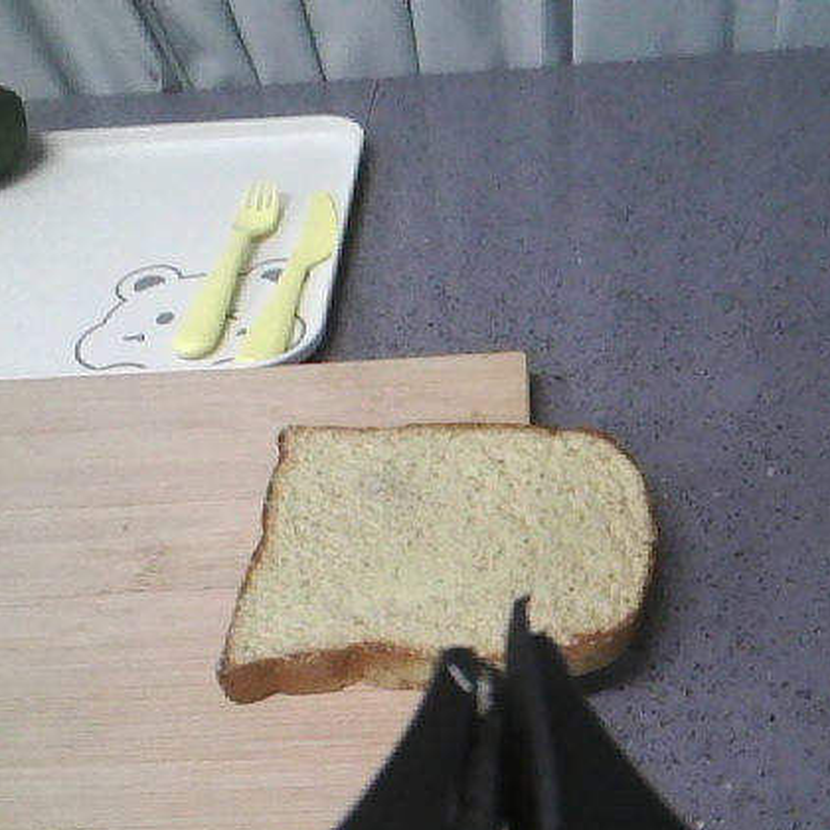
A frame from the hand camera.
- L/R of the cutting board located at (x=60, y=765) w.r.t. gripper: left
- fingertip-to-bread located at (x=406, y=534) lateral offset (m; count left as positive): +0.031
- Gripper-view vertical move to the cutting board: down
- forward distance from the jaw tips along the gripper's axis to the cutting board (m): 0.154
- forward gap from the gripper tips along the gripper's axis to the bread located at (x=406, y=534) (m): 0.213
